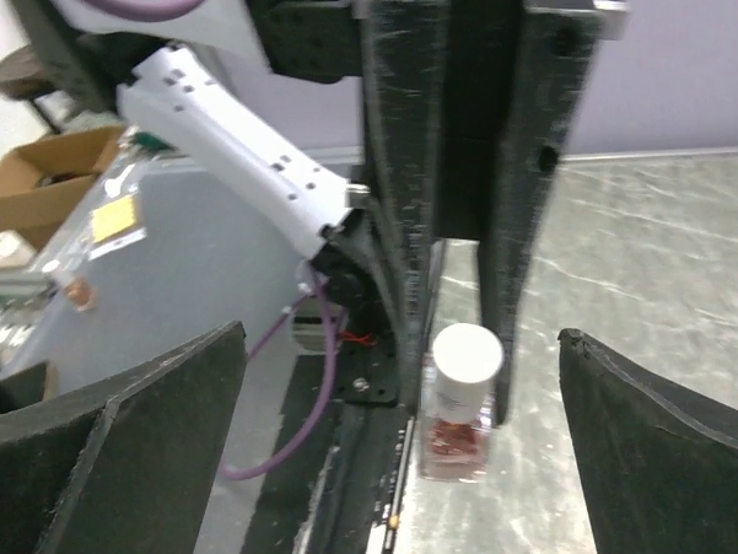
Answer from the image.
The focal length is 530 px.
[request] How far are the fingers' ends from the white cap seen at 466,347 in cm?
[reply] 2.6 centimetres
